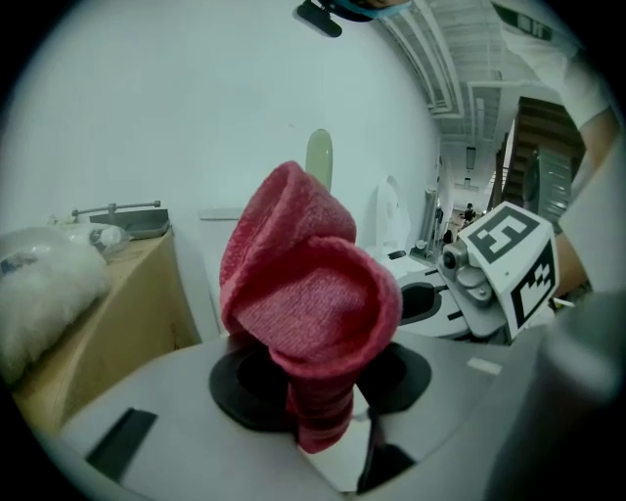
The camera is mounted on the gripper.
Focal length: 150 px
Input: Out of the bunched red cloth at (307, 293) and the point at (440, 269), which one is the farther away?
Output: The point at (440, 269)
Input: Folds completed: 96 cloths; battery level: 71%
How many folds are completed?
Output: 96 cloths have been folded.
Input: What is the distance between the bunched red cloth at (307, 293) and the point at (271, 339), measured point to point? No need to be exact.
Output: Around 29 millimetres
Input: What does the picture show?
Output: A fisheye view of a bunched-up cloth held upright at the gripper, with a white wall, a cardboard box and a device bearing black-and-white markers around it.
Input: What's the camera's distance to the point at (271, 339)? No need to be exact.
Output: Around 62 millimetres
Input: State how much farther from the camera the point at (384, 119) is than the point at (314, 117). No need to be exact.
Output: Around 283 millimetres
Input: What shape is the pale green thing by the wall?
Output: A tall, rounded oval
